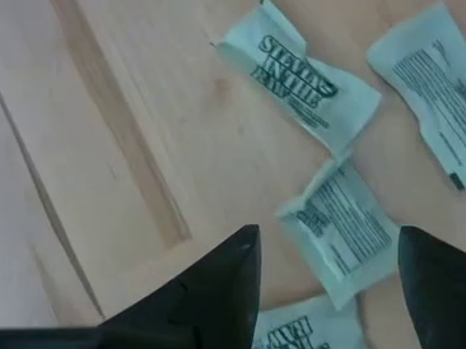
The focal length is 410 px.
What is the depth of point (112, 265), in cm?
15.3
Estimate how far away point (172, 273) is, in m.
0.15
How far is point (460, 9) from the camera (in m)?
0.15
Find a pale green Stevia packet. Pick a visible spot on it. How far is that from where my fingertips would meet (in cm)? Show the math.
Where the fingertips would meet: pixel (332, 244), depth ≈ 11.0 cm
Pale green Stevia packet: pixel (339, 226), depth ≈ 14.6 cm
Forward = object depth − fingertip depth = 14.6 − 11.0 = 3.6 cm
Right of the fingertips ≈ 0.6 cm
Down from the fingertips ≈ 0.0 cm
Distance = √(forward² + right² + down²) = √(3.6² + 0.6² + 0.0²) = 3.6 cm
